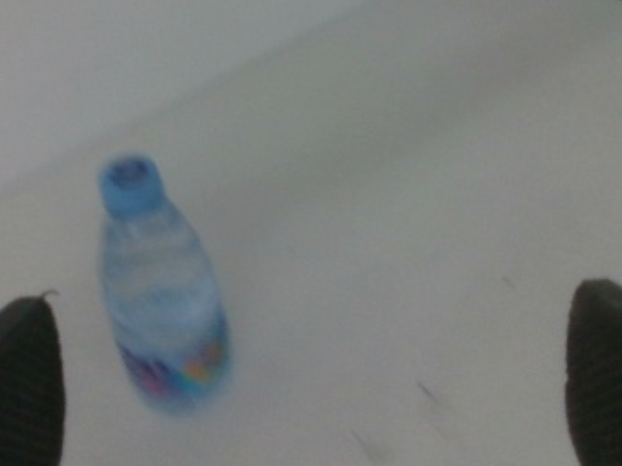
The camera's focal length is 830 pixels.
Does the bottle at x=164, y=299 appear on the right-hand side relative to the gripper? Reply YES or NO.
NO.
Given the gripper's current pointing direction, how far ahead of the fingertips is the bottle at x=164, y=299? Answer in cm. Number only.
28
